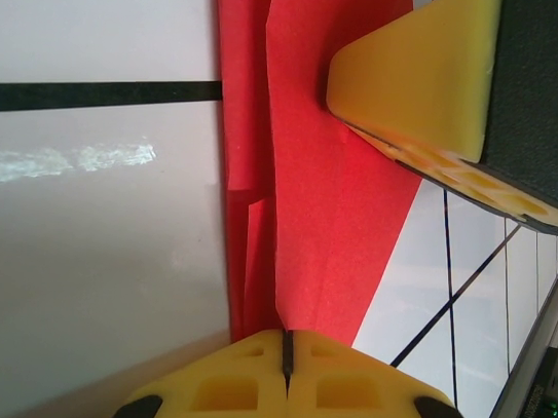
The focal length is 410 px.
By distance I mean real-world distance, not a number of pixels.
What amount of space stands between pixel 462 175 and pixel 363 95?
30mm

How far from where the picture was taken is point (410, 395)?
0.06 meters

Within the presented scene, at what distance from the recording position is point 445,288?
0.609ft

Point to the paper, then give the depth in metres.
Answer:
(335, 211), 0.113 metres

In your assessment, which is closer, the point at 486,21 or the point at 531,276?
the point at 486,21

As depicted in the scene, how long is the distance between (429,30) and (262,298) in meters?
0.07

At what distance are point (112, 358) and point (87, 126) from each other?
0.04 metres

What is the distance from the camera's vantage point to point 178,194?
80mm

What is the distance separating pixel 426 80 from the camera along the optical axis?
0.08 meters

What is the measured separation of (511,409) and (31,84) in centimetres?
34.7

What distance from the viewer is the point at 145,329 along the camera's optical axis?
0.08 m

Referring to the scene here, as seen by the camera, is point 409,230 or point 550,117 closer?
point 550,117

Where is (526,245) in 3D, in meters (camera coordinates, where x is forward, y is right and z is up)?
(0.314, 0.193, -0.029)

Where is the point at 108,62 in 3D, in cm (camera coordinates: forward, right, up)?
(6.8, -2.9, 2.5)

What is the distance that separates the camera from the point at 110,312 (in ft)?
0.23

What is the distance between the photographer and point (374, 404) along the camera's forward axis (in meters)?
0.07

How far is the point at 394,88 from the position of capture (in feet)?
0.28

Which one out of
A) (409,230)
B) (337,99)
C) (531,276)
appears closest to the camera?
(337,99)
